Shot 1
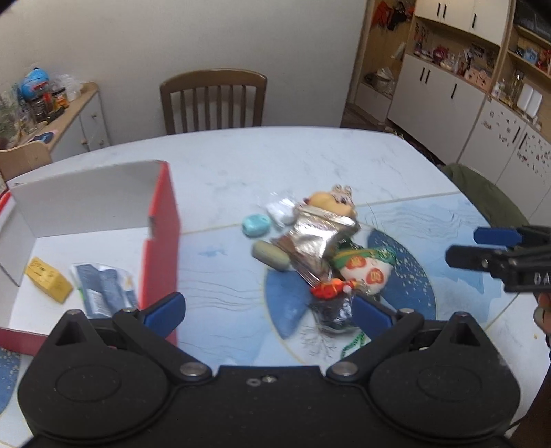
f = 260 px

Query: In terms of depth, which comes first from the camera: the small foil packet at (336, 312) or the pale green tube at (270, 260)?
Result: the small foil packet
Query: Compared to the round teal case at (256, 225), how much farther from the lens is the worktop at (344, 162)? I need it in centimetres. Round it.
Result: 17 centimeters
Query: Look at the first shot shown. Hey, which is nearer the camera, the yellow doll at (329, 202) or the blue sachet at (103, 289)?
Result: the blue sachet
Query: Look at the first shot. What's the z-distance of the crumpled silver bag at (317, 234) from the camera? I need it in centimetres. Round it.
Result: 31 centimeters
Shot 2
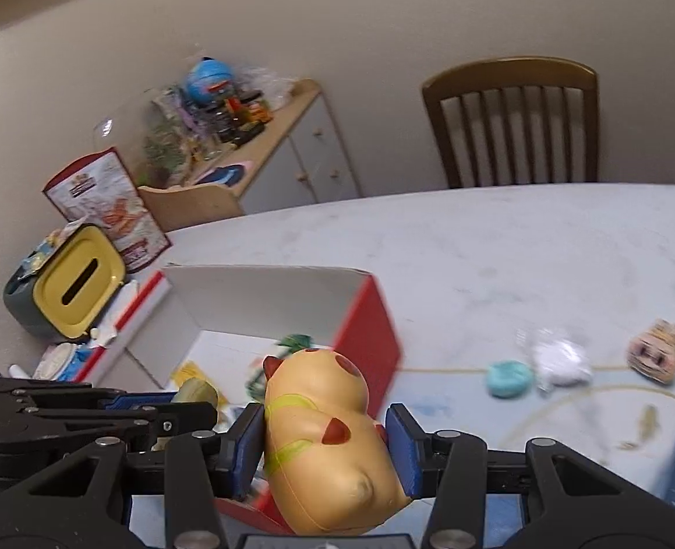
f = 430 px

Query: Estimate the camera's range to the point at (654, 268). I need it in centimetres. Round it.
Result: 38 centimeters
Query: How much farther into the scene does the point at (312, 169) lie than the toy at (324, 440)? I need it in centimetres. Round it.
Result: 97 centimeters
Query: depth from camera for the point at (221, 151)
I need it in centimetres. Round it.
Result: 100 centimeters
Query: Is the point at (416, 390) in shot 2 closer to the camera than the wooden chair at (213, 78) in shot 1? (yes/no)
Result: yes
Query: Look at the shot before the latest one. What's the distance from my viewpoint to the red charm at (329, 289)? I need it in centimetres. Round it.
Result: 27 centimeters
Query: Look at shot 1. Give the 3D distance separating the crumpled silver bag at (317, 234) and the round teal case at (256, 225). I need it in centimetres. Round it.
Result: 8 centimeters
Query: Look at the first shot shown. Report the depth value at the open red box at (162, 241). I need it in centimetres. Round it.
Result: 24 centimeters
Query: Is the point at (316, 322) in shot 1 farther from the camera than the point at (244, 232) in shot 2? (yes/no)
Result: no
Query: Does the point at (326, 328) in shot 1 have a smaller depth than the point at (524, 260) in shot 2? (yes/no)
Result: yes
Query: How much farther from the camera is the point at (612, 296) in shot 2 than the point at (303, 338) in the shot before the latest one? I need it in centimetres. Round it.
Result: 12 centimeters
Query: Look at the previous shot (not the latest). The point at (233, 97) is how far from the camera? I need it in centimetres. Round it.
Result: 101 centimeters
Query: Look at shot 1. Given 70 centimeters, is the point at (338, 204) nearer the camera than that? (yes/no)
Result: yes
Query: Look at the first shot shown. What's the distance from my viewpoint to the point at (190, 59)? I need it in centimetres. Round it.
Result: 88 centimeters
